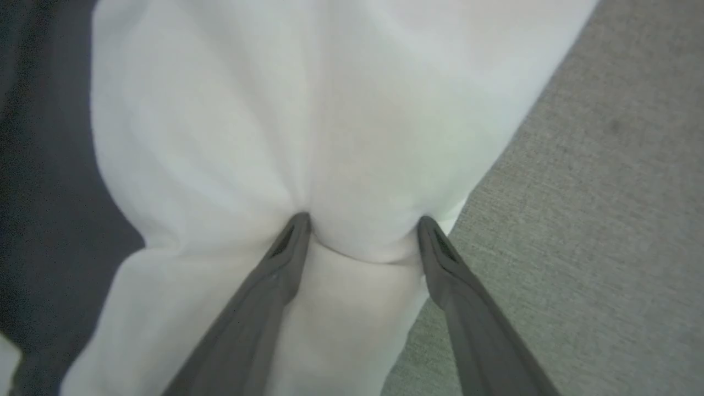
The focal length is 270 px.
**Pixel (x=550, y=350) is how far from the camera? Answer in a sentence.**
Pixel (x=550, y=350) lies at roughly 4 inches from the camera.

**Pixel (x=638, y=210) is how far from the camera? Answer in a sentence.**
Pixel (x=638, y=210) lies at roughly 4 inches from the camera.

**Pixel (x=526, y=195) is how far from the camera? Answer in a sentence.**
Pixel (x=526, y=195) lies at roughly 4 inches from the camera.

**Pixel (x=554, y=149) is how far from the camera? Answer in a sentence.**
Pixel (x=554, y=149) lies at roughly 4 inches from the camera.

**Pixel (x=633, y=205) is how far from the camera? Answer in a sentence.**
Pixel (x=633, y=205) lies at roughly 4 inches from the camera.

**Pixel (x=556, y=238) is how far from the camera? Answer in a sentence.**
Pixel (x=556, y=238) lies at roughly 4 inches from the camera.

